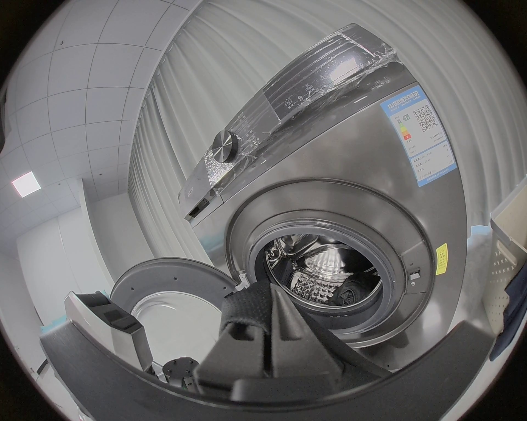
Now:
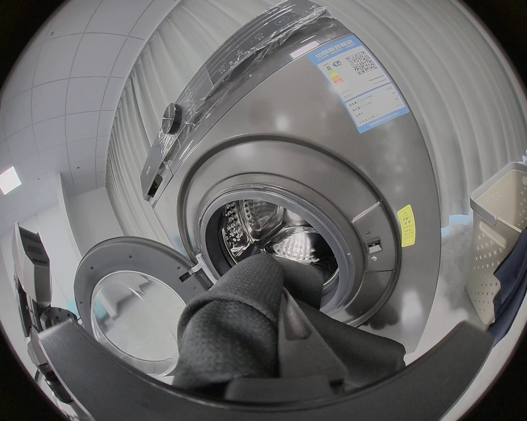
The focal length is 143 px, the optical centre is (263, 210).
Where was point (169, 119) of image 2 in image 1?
[223, 148]
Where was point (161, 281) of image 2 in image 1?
[205, 300]
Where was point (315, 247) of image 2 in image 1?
[345, 261]
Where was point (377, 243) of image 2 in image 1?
[417, 272]
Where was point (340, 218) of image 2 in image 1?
[391, 252]
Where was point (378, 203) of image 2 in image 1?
[422, 241]
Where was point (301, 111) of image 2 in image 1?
[372, 162]
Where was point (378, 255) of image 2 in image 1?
[417, 281]
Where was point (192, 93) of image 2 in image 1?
[249, 122]
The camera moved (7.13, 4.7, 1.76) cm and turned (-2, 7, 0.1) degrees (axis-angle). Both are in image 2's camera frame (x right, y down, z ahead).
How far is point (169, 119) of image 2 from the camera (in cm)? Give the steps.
Match in image 1: (223, 148)
Lens distortion: too large to triangulate
Depth by eye ≈ 20.0 cm
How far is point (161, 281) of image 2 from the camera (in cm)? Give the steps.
Match in image 1: (205, 300)
Lens distortion: too large to triangulate
Depth by eye ≈ 28.7 cm
